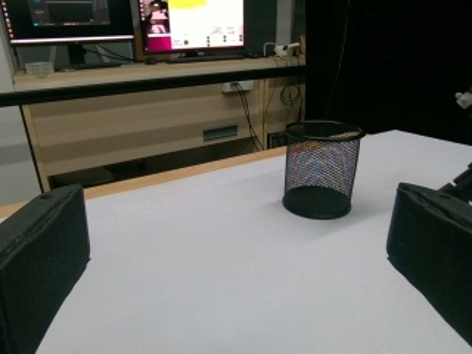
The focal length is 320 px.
### Am I right that the cup near x=322, y=140 is wider than 120 millimetres? Reply YES or NO.
NO

### Determine the length of the cup near x=322, y=140. Roughly is fine. Say it as you would aloud.
One hundred twenty-three millimetres

